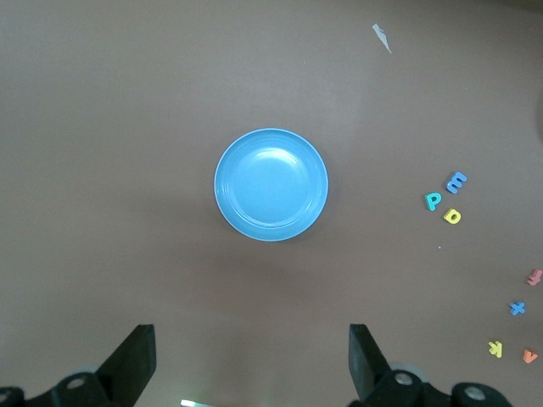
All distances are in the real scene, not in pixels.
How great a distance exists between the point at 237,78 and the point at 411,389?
548mm

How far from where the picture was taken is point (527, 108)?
22.71 inches

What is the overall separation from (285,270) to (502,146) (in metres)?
0.456

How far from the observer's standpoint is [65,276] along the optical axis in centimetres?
62.4

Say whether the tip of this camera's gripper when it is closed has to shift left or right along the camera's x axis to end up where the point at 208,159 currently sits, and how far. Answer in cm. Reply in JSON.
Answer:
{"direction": "left", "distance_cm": 10.7}

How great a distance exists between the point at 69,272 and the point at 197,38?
0.490m

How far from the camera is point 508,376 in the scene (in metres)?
0.678

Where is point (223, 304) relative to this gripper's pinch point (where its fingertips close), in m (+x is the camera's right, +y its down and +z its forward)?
(-0.088, 0.127, 0.474)

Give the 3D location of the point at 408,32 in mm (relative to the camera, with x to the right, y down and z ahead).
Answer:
(227, -295, 550)

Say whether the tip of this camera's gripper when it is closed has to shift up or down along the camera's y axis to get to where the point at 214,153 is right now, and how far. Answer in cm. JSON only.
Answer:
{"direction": "up", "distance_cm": 15.9}

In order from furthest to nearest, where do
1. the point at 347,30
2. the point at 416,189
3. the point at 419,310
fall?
the point at 419,310, the point at 416,189, the point at 347,30

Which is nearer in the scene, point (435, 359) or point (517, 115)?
point (517, 115)

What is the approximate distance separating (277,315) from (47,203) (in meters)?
0.478

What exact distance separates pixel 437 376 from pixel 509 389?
15.7 centimetres

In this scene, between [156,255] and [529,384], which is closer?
[156,255]

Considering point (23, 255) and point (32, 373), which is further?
point (32, 373)

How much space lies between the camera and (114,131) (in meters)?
0.574

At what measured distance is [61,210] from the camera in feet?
1.966

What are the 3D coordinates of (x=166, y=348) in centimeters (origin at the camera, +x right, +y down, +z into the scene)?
(-21.5, 28.4, 65.5)

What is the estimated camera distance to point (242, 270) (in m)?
0.626

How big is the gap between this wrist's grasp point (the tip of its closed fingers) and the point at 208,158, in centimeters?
45.9

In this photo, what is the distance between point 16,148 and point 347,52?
602 millimetres

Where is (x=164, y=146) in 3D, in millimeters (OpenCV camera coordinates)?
(-194, -108, 580)

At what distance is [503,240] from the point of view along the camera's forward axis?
0.622m

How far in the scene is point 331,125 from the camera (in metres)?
0.577

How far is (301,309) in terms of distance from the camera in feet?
2.108

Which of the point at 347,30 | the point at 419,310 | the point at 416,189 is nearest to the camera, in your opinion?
the point at 347,30
